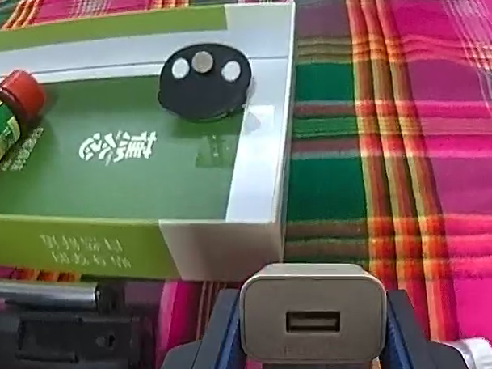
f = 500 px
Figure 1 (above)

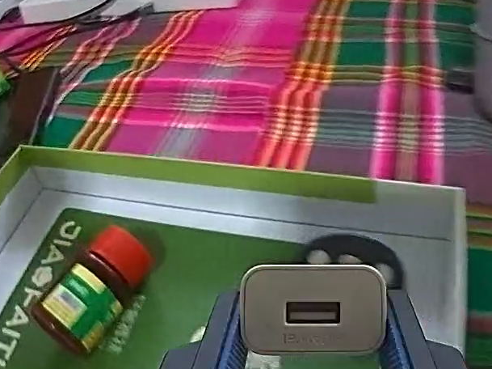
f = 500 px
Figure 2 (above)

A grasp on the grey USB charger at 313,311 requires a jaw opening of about 2 cm.
